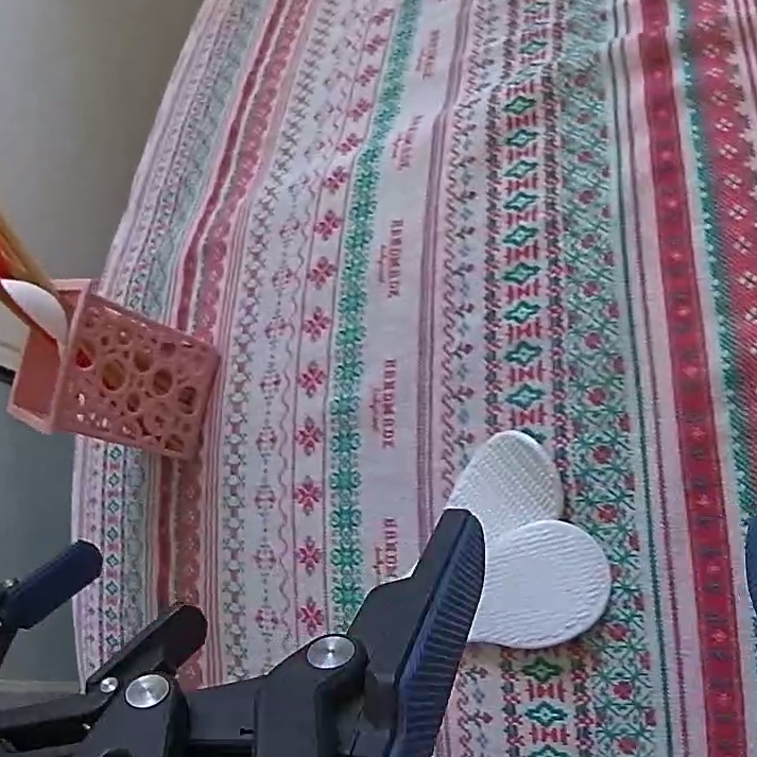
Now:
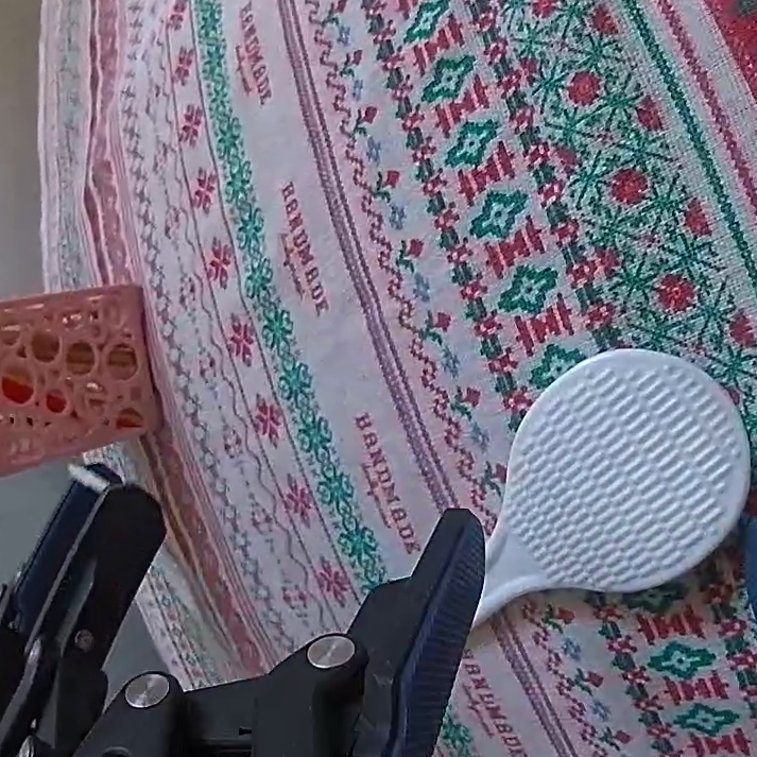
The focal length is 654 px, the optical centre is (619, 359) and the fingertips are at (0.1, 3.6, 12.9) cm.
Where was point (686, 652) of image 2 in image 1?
[550, 710]
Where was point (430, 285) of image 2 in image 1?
[471, 461]
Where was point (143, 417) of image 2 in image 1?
[184, 447]
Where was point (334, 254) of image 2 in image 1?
[410, 418]
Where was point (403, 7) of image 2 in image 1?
[510, 296]
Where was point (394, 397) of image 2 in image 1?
[419, 516]
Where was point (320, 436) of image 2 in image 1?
[349, 520]
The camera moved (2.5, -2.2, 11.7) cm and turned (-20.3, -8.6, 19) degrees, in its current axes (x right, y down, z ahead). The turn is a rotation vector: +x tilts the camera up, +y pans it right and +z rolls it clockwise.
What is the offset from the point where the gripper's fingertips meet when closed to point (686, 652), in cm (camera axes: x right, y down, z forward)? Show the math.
In image 1: (550, 710)
Lens distortion: too large to triangulate
Depth by eye ≈ 13.9 cm
Right of the camera ≈ 1.5 cm
Down from the camera ≈ 6.7 cm
Offset = (right, down, depth) − fingertips = (1.5, 6.7, 13.9) − (0.1, 3.6, 12.9) = (1.4, 3.1, 1.0) cm
Between the fingers? no
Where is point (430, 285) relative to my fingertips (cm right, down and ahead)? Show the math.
In image 1: (471, 461)
Lens distortion: small
Without the rotation = (471, 461) rotated by (20.3, 8.6, -19) degrees = (573, 257)
Disparity in x = 573 − 430 = 143 px
Pixels from centre = 573 − 619 = -46 px
Depth = (focal length × move right − pixels from centre × move ahead) ÷ disparity = (654 × 2.5 − (-46) × 11.7) ÷ 143 = (1635 − (-538.2)) ÷ 143 = 2173.2 ÷ 143 = 15.2 cm
Right of the camera = (x − centre x) × depth ÷ focal length = (430 − 619) × 15.2 ÷ 654 = -4.4 cm
Down from the camera = (y − centre y) × depth ÷ focal length = (285 − 359) × 15.2 ÷ 654 = -1.7 cm
Offset = (right, down, depth) − fingertips = (-4.4, -1.7, 15.2) − (0.1, 3.6, 12.9) = (-4.5, -5.3, 2.3) cm
Between the fingers? no
